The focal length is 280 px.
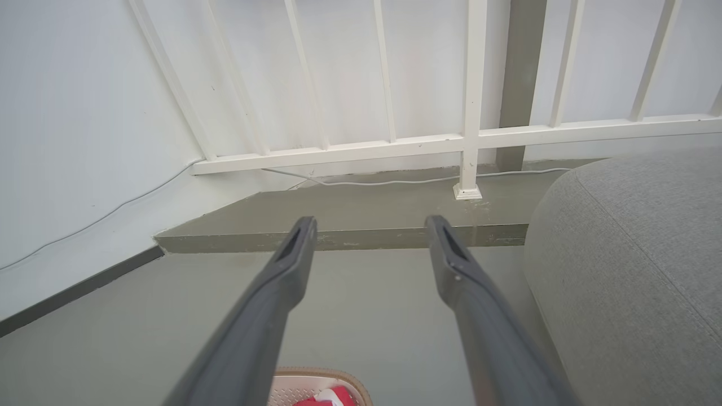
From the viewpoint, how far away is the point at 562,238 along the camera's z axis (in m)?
0.373

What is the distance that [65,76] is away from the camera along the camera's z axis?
64.0cm

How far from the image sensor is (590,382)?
0.308 metres

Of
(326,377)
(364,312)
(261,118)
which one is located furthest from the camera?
(261,118)

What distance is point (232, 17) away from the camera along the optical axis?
2.651 feet

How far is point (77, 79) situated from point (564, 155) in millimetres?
1401

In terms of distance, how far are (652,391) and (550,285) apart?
0.607 feet

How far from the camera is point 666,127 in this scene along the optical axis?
59.6cm

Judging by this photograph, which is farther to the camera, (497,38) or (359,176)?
(359,176)

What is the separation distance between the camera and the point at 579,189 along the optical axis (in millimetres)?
372

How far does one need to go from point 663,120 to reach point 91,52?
1.372 metres

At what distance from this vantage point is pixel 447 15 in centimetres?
75.9

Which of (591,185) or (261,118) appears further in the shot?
(261,118)

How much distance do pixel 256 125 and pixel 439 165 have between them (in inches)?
24.52

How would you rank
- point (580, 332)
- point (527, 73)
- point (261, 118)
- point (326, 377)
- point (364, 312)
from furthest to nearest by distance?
point (261, 118), point (527, 73), point (364, 312), point (326, 377), point (580, 332)

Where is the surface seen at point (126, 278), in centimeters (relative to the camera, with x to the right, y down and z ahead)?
(-74.8, 24.3, 86.7)

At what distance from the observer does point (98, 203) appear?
0.780 meters

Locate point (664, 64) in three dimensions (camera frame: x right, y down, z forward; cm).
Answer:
(68.5, -31.3, 57.9)

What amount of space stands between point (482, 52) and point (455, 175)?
0.405 metres

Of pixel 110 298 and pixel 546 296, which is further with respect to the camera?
pixel 110 298

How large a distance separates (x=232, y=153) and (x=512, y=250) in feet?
2.960

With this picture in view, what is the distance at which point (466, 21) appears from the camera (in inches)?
22.69

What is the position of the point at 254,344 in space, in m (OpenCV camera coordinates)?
(-0.023, 0.032, 0.061)
